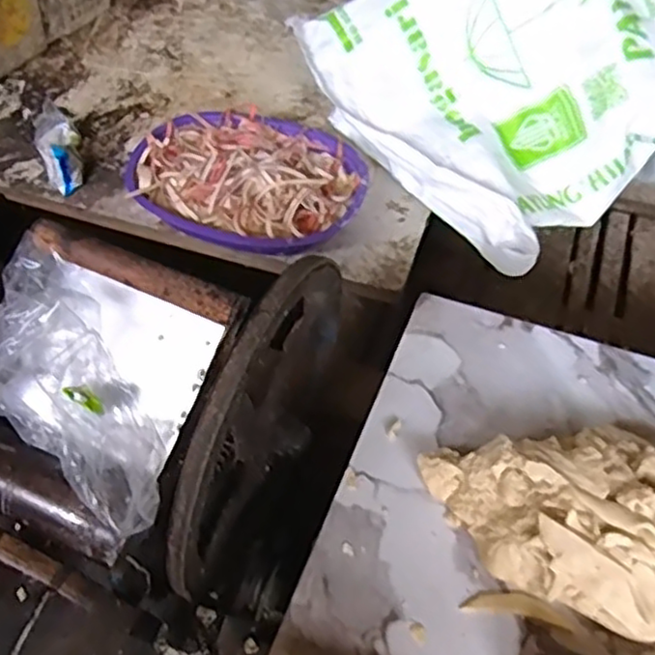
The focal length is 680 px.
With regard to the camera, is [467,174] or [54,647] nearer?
[54,647]

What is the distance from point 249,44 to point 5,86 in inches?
15.89

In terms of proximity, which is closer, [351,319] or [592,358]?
[592,358]

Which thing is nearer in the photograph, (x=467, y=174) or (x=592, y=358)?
(x=592, y=358)

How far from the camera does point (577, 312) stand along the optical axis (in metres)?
1.071

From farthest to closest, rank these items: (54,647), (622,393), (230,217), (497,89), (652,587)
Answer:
(497,89), (230,217), (54,647), (622,393), (652,587)

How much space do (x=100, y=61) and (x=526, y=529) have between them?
1.007 metres

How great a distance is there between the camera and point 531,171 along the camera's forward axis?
916 millimetres

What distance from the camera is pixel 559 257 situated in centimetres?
112.0

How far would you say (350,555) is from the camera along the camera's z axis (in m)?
0.452

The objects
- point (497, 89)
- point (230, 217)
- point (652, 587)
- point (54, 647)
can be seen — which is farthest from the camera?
point (497, 89)

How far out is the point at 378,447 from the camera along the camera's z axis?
1.638 ft

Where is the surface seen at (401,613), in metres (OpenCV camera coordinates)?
(0.044, 0.180, 0.430)

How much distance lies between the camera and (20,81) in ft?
3.505

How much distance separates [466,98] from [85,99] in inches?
22.63

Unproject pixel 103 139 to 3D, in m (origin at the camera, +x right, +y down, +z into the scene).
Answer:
(-0.338, -0.280, 1.002)

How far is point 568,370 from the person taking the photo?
54.6 centimetres

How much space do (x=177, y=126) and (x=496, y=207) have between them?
422 mm

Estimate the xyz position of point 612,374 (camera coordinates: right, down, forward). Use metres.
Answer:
(0.210, 0.037, 0.545)

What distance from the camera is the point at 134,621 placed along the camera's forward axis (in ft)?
1.354

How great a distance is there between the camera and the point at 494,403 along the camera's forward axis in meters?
0.526

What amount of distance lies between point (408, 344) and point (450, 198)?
1.155 feet

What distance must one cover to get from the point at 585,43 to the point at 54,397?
0.749 m
